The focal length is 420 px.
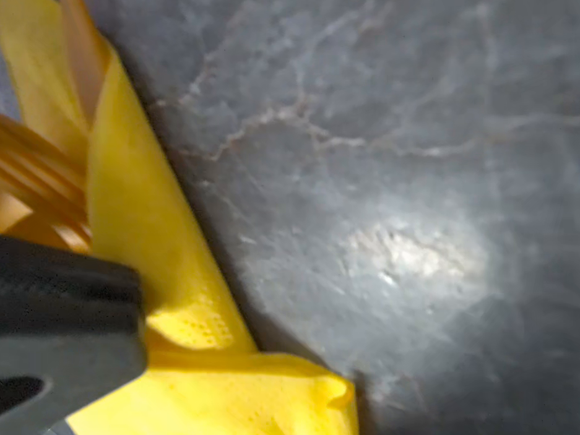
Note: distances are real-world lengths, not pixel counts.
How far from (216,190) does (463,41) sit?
0.053m

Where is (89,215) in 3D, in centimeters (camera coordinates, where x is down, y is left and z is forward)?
(0.0, 4.1, 9.5)

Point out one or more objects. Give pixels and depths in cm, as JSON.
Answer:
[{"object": "utensils", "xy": [8, 180], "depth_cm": 10.2}]

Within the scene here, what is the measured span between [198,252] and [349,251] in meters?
0.035

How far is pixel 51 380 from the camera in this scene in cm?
8.1

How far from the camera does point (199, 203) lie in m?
0.090

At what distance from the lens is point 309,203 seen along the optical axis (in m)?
0.071

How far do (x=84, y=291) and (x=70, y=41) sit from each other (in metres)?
0.046

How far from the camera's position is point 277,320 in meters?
0.089

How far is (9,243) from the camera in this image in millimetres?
79

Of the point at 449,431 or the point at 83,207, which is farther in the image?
the point at 83,207

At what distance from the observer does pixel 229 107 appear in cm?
7.4

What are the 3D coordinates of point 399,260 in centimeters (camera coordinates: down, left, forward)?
(0.6, -1.7, 6.3)

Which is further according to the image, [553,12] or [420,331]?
[420,331]

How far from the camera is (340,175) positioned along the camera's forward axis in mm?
64

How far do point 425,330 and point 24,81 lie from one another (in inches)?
3.97

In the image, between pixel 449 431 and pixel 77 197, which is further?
pixel 77 197

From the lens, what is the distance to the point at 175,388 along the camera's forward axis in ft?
0.341
